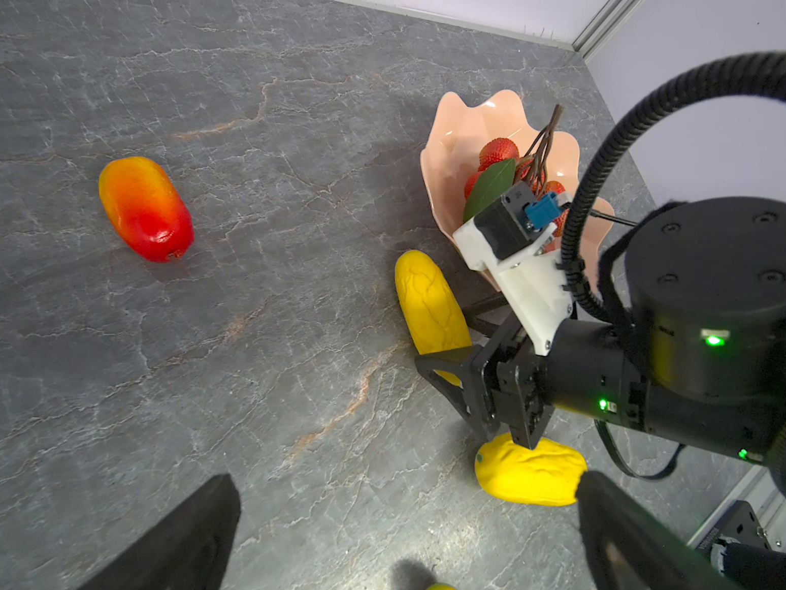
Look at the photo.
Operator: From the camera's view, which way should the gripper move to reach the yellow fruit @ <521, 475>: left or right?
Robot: right
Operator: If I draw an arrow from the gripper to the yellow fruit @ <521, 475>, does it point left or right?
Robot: right
